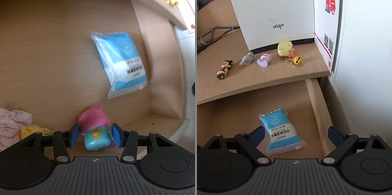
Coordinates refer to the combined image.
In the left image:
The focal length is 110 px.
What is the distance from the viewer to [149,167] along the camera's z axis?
5.0 cm

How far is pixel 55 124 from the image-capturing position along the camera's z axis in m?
0.169

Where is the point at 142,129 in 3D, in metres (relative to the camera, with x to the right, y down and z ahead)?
(0.093, 0.067, 0.214)

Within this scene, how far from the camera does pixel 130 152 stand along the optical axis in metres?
0.065

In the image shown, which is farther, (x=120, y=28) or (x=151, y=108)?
(x=151, y=108)

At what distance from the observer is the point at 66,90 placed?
17.4 centimetres

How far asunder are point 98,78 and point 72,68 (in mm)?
50

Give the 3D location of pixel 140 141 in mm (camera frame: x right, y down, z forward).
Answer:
(37, 37, 86)

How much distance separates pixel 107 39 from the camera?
170 millimetres

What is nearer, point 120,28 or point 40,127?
point 40,127

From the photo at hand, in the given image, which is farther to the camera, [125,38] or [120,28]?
[120,28]

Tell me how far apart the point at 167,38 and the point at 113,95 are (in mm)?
181

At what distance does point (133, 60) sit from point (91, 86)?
8.7cm

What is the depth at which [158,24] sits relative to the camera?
0.197 m

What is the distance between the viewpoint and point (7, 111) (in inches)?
4.73

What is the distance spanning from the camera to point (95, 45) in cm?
19.0

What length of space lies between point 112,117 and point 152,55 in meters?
0.182

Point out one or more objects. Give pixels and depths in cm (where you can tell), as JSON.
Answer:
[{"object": "crumpled pink cloth", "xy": [9, 124], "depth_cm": 11.7}, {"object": "pink-and-teal toy", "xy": [95, 129]}, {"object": "blue-and-white sealed packet", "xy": [119, 63], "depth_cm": 17.4}]
